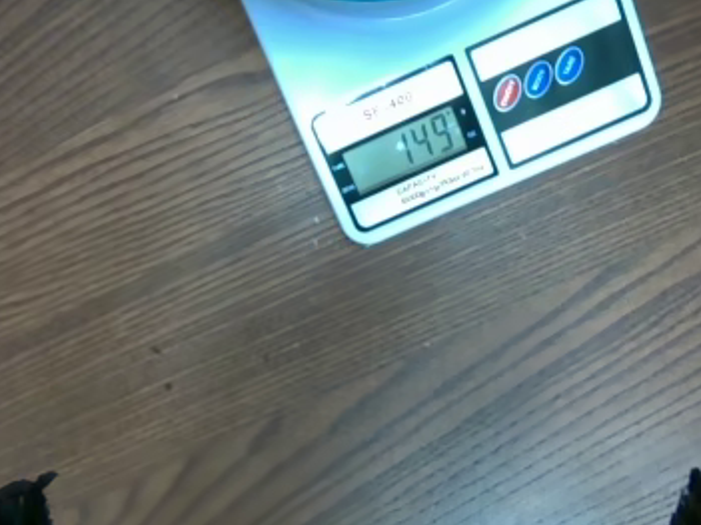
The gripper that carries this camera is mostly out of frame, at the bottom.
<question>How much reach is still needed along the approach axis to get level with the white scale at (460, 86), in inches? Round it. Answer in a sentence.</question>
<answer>The along-axis distance from the fingertips to the white scale at (460, 86) works out to 9 in.</answer>
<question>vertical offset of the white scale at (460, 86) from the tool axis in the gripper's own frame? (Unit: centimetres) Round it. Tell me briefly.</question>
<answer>You'd move 3 cm up.</answer>
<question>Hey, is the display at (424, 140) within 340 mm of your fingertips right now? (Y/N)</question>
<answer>Y.</answer>
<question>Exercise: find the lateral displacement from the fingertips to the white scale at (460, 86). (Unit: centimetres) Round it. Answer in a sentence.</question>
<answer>The lateral offset of the white scale at (460, 86) from the gripper fingertips is 4 cm right.</answer>
